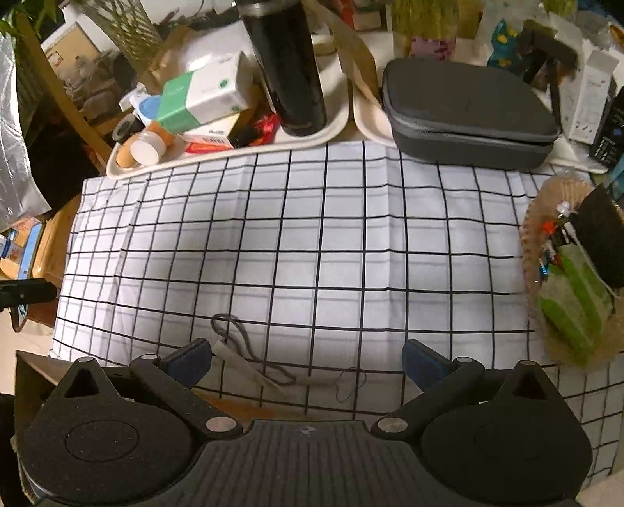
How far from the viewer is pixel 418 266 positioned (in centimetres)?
28.2

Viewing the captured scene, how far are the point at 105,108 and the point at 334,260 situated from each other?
88.9cm

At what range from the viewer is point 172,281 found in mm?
337

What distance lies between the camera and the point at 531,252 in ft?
0.79

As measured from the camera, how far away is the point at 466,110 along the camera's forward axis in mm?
237

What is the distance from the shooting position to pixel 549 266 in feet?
0.77

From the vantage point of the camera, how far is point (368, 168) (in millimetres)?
327

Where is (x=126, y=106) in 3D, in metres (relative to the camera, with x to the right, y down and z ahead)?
(-0.382, -0.346, 0.451)

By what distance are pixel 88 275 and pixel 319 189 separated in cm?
38.2

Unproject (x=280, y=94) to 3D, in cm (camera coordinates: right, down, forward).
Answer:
(-3.3, -21.0, 30.1)

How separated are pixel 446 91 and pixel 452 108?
1.25 inches

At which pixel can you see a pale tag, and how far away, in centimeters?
(244,364), 28.7 centimeters

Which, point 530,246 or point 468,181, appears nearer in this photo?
point 530,246

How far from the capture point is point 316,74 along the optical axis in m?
0.28

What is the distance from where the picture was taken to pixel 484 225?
0.28m

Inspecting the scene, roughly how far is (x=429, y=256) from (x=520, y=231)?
0.12 m

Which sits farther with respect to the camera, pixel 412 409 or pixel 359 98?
pixel 359 98

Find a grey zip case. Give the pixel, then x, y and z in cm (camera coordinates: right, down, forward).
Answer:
(468, 113), at (16.4, -16.2, 23.5)

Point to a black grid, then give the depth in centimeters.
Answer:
(312, 254), 31.0 centimeters

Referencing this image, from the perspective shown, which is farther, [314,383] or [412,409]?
[314,383]
